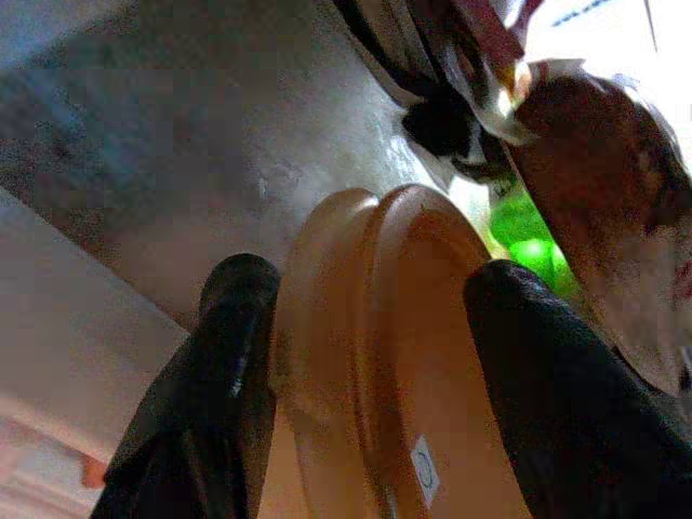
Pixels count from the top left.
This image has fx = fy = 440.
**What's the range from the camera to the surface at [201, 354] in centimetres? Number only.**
6.6

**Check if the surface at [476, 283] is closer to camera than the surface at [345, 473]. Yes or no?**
no

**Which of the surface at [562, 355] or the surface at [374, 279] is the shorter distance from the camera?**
surface at [562, 355]

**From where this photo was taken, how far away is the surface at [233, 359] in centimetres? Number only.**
6.6

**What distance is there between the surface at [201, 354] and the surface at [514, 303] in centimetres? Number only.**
5.4

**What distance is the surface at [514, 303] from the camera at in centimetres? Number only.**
7.9

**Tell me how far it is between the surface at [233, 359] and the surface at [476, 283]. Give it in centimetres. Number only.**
5.5

